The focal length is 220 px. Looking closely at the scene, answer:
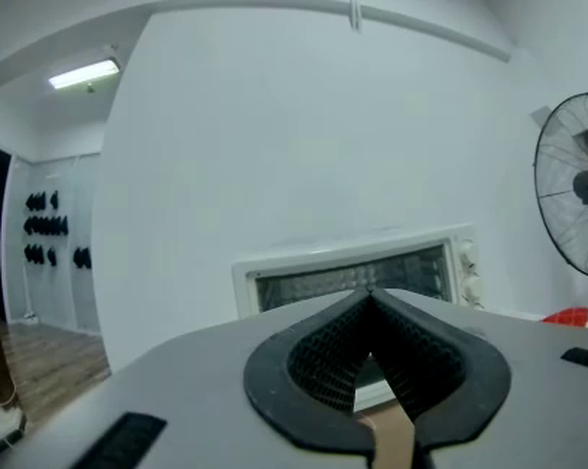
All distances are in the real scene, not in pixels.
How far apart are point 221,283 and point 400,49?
1216 mm

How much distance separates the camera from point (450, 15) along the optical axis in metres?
0.650

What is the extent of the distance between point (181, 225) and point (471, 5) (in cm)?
221.2

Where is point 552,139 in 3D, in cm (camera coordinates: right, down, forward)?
(89.4, -29.1, 36.6)

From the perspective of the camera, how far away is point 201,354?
0.242 ft

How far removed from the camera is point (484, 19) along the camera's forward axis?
0.647 m

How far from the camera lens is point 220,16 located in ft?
2.279

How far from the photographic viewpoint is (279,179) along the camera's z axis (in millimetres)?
694

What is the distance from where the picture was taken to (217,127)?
2.279 ft

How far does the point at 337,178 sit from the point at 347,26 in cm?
76.1

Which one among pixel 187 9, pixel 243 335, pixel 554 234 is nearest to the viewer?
pixel 243 335

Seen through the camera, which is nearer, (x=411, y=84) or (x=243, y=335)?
(x=243, y=335)

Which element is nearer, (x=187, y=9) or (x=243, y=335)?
(x=243, y=335)

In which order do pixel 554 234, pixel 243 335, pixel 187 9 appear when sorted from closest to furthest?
pixel 243 335 < pixel 554 234 < pixel 187 9

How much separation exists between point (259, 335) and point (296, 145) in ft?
2.282

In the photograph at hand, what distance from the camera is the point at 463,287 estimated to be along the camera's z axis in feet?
1.018

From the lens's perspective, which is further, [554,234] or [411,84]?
[411,84]

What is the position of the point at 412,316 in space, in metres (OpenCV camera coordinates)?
(0.045, 0.036, 0.080)

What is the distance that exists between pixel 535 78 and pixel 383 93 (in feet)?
4.144

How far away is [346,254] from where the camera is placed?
309 mm

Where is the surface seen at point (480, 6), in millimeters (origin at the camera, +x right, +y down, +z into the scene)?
(1284, -1693, 645)

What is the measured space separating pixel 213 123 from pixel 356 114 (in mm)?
511

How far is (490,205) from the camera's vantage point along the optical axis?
690mm
